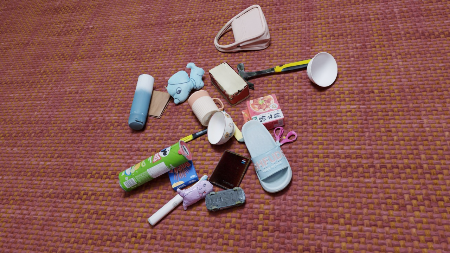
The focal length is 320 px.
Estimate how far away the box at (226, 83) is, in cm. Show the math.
Opposite edges: (215, 66), (244, 100)
True span across the view ≈ 16.3 cm
Span in the image = √((244 − 215)² + (100 − 66)²) = 45 px
Depth = focal length × true span / span in the image = 320 × 16.3 / 45 = 115.9 cm
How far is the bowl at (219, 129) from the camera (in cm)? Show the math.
Opposite edges: (220, 110), (220, 144)
True span across the view ≈ 11.4 cm
Span in the image = 144 − 110 = 34 px
Depth = focal length × true span / span in the image = 320 × 11.4 / 34 = 107.3 cm
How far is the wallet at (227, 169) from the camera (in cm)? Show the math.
Opposite edges: (238, 153), (221, 187)
True span across the view ≈ 12.0 cm
Span in the image = √((238 − 221)² + (187 − 153)²) = 38 px
Depth = focal length × true span / span in the image = 320 × 12.0 / 38 = 101.1 cm
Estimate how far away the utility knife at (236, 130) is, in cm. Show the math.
Opposite edges: (224, 110), (241, 141)
True span across the view ≈ 12.4 cm
Span in the image = √((241 − 224)² + (141 − 110)²) = 35 px
Depth = focal length × true span / span in the image = 320 × 12.4 / 35 = 113.4 cm
